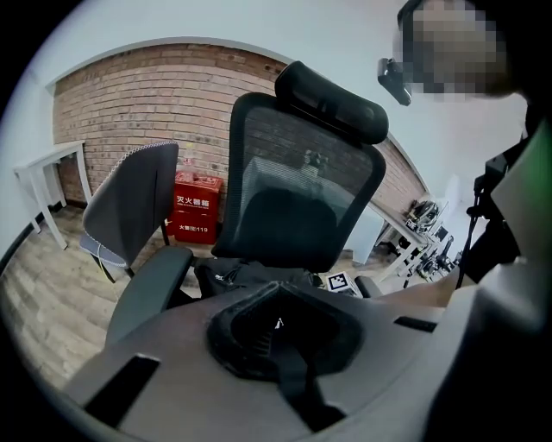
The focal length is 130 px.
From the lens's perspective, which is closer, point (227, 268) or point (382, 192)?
point (227, 268)

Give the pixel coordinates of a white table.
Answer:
(43, 164)

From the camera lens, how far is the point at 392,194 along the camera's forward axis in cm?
140.3

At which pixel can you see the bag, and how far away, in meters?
(233, 274), 0.384 meters

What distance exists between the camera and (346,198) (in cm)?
39.7

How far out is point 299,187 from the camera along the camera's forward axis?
0.374 meters

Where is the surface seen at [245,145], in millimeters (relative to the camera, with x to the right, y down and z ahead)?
(-77, -197, 313)

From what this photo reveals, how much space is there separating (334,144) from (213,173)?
2.727 feet

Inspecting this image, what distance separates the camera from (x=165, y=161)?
1.123 feet

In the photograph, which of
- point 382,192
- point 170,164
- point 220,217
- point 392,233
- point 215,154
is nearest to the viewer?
point 170,164

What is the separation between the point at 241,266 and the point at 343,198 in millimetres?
405

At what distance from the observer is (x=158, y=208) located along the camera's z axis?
417 millimetres

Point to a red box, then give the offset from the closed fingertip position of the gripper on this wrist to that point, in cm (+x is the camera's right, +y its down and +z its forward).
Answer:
(197, 207), offset (-52.7, -13.7, 68.9)

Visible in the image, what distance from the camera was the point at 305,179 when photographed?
368mm

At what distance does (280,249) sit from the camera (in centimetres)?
43.9

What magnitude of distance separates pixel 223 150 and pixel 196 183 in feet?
0.959

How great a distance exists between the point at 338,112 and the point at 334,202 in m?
0.268

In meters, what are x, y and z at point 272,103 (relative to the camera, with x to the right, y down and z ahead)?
(-0.007, -0.309, 0.277)

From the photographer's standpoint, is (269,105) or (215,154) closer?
(269,105)

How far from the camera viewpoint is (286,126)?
308 mm
